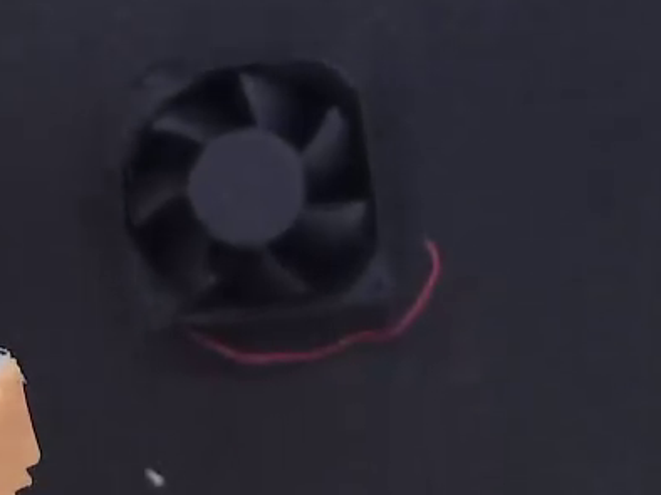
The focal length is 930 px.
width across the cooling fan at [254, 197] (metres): 0.091
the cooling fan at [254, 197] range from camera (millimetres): 329
